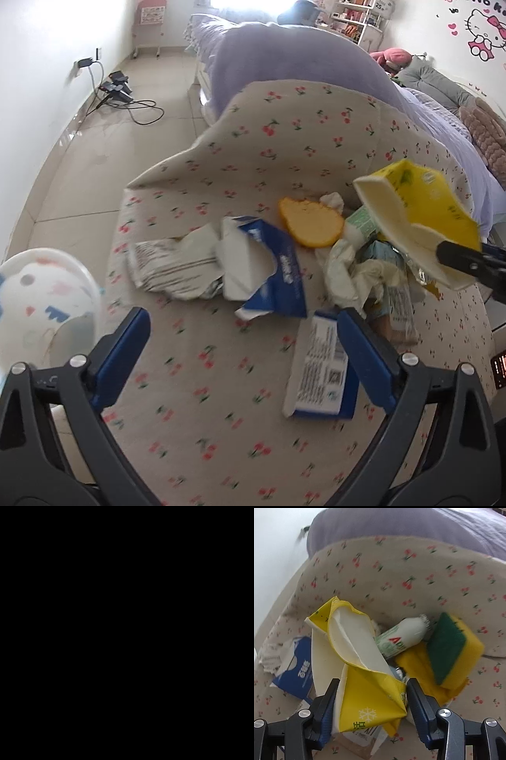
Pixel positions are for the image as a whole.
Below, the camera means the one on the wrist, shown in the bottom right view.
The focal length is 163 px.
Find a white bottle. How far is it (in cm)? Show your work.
Location: (403, 637)
Edges: (397, 624), (411, 646)
Span in pixels = sqrt((411 - 397)**2 + (646 - 624)**2) = 26 px
Actual span ~ 3.5 cm
Distance = focal length * actual span / span in pixels = 163 * 3.5 / 26 = 21.9 cm
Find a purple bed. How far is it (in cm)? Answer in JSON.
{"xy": [427, 521], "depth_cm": 17.0}
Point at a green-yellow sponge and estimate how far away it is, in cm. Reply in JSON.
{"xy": [450, 650], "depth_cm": 14.7}
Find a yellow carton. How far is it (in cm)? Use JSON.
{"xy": [366, 693], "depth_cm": 9.4}
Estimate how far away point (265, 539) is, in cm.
64.1
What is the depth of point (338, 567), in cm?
21.5
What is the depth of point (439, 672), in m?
0.16
